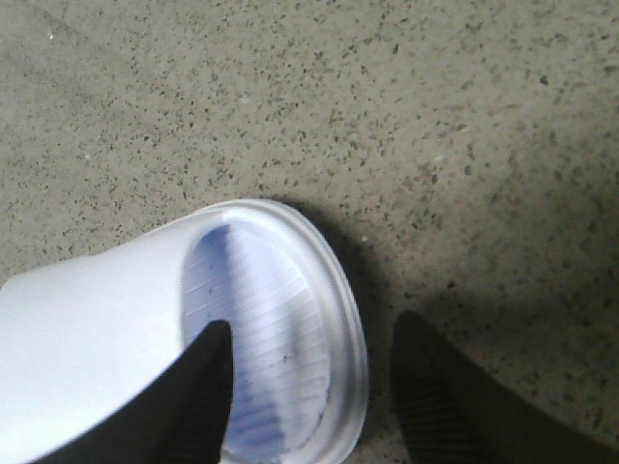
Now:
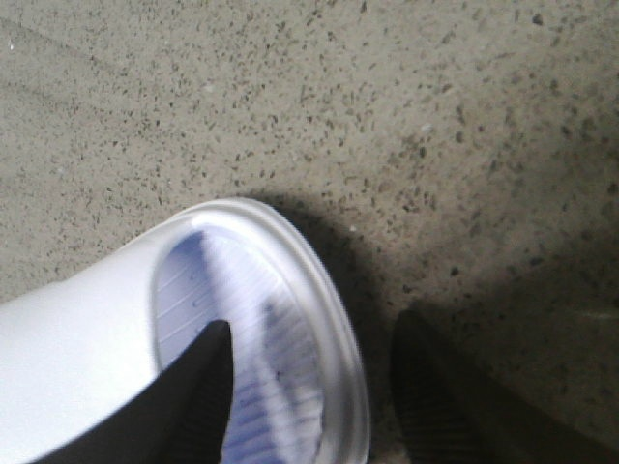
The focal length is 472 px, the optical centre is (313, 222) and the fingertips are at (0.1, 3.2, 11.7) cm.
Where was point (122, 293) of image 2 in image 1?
[155, 269]
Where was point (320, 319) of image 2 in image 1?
[333, 310]
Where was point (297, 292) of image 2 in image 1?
[314, 285]
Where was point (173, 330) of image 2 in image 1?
[192, 309]
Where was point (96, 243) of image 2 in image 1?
[115, 227]
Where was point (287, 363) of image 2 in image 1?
[296, 348]
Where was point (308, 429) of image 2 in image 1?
[310, 405]
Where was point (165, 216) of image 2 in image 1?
[188, 209]
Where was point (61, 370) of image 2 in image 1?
[91, 333]
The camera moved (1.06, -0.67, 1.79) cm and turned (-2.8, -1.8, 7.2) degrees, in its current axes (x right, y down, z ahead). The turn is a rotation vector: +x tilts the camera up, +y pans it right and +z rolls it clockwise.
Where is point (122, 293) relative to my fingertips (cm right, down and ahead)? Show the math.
Match in image 1: (155, 269)
Lens distortion: small
Without the rotation = (155, 269) rotated by (2.8, 1.8, -7.2) degrees = (178, 264)
Parallax in x = 178 - 122 = 56 px
Pixels from centre = 178 - 313 = -135 px
Depth = (focal length · move right - pixels from centre · move ahead) / parallax = (472 · 1.06 - (-135) · 1.79) / 56 = (500.32 - (-241.65)) / 56 = 741.97 / 56 = 13.2 cm
Right of the camera = (x - centre x) · depth / focal length = (122 - 313) · 13.2 / 472 = -5.3 cm
Down from the camera = (y - centre y) · depth / focal length = (293 - 222) · 13.2 / 472 = 2.0 cm
From the fingertips = (right, down, depth) - fingertips = (-5.3, 2.0, 13.2) - (0.1, 3.2, 11.7) = (-5.4, -1.2, 1.5) cm
Between the fingers? no
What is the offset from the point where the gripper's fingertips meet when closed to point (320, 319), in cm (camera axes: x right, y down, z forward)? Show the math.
Match in image 1: (333, 310)
Lens distortion: small
Without the rotation = (333, 310) rotated by (2.8, 1.8, -7.2) degrees = (357, 282)
Parallax in x = 357 - 320 = 37 px
Pixels from centre = 357 - 313 = 44 px
Depth = (focal length · move right - pixels from centre · move ahead) / parallax = (472 · 1.06 - 44 · 1.79) / 37 = (500.32 - 78.76) / 37 = 421.56 / 37 = 11.4 cm
Right of the camera = (x - centre x) · depth / focal length = (320 - 313) · 11.4 / 472 = 0.2 cm
Down from the camera = (y - centre y) · depth / focal length = (319 - 222) · 11.4 / 472 = 2.3 cm
From the fingertips = (right, down, depth) - fingertips = (0.2, 2.3, 11.4) - (0.1, 3.2, 11.7) = (0.1, -0.9, -0.3) cm
Between the fingers? yes
